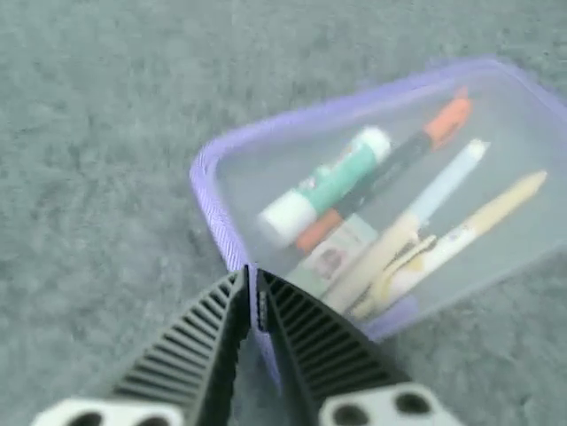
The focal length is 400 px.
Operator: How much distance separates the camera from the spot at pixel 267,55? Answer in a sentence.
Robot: In this image, the depth of the spot at pixel 267,55 is roughly 25.8 cm.
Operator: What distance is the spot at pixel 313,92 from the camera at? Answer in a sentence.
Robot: The spot at pixel 313,92 lies at roughly 24.7 cm from the camera.
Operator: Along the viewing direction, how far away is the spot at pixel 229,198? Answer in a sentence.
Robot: The estimated depth of the spot at pixel 229,198 from the camera is 20.7 cm.
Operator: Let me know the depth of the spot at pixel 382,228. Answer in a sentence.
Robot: The camera depth at the spot at pixel 382,228 is 20.5 cm.
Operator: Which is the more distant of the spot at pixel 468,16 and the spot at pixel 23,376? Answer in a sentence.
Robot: In this photo, of the spot at pixel 468,16 and the spot at pixel 23,376, the more distant one is the spot at pixel 468,16.
